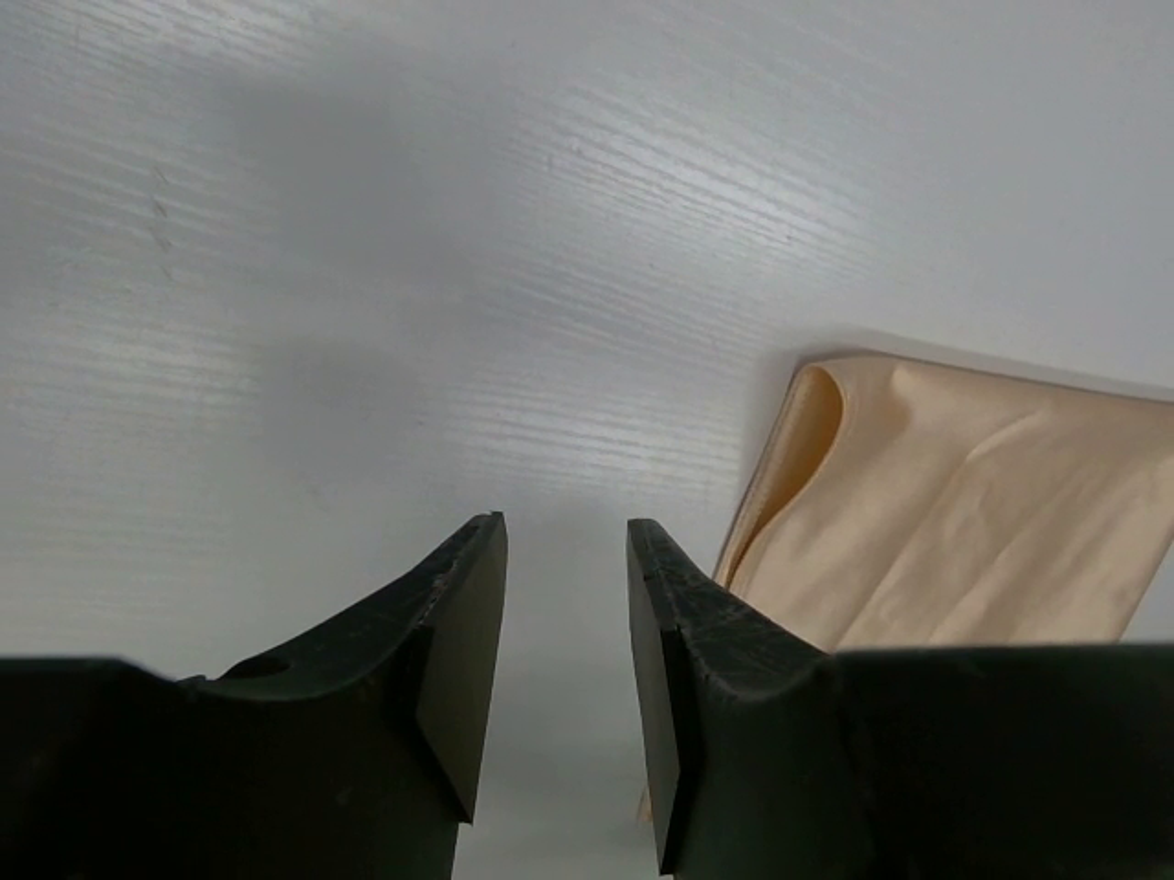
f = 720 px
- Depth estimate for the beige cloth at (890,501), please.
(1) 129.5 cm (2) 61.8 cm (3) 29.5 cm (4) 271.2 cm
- 3
